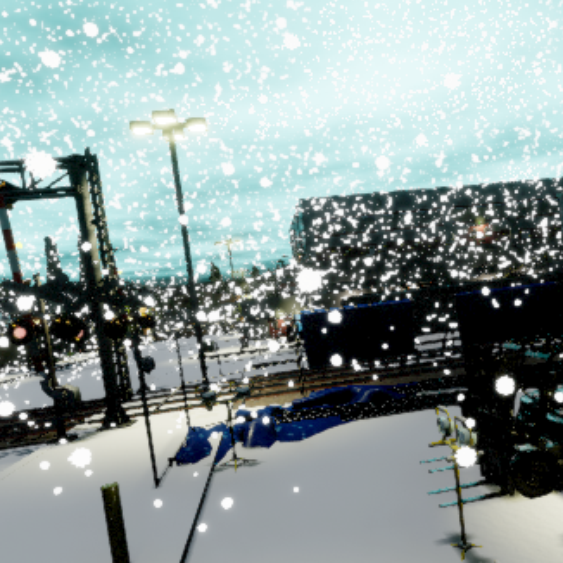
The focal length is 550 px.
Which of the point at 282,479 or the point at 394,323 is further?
the point at 394,323

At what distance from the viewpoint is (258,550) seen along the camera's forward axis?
25.0 feet

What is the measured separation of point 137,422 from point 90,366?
141 feet

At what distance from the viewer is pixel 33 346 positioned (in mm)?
17885

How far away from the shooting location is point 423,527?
7362mm

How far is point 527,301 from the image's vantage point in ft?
63.7

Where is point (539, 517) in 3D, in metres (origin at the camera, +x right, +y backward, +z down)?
(3.64, -7.02, 3.34)

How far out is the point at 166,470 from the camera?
40.1 ft

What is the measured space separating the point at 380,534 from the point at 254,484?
12.7ft

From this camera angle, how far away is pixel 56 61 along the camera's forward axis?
4245 millimetres

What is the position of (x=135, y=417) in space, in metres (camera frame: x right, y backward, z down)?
(-5.06, -20.52, 4.99)

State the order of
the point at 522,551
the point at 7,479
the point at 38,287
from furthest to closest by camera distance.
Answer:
1. the point at 38,287
2. the point at 7,479
3. the point at 522,551

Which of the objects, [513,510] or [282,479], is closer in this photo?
[513,510]

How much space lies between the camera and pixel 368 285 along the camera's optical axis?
60.3m

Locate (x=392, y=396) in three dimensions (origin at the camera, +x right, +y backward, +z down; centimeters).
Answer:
(355, -1669, 365)

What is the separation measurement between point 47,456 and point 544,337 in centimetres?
1326

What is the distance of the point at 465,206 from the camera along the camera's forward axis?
62485 millimetres

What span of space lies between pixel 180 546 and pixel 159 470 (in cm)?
468

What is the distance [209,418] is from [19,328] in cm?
609

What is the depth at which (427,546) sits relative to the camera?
677 centimetres

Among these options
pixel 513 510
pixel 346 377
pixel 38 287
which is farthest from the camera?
pixel 346 377

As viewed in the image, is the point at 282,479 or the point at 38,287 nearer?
the point at 282,479

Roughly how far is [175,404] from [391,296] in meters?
15.2
